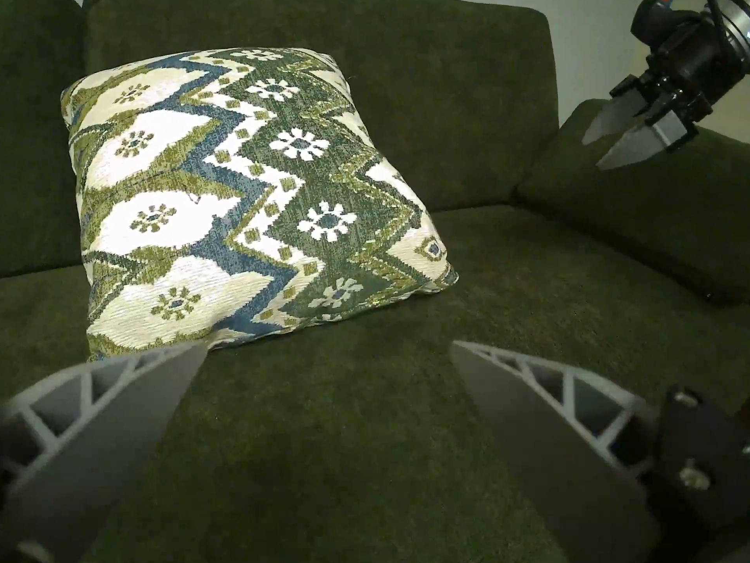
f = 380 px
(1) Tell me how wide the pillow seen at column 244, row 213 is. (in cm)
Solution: Probably around 35 cm.
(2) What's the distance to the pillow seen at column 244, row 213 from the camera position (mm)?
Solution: Somewhere near 348 mm.
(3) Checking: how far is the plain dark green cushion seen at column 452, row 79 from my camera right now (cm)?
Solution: It's 72 cm away.
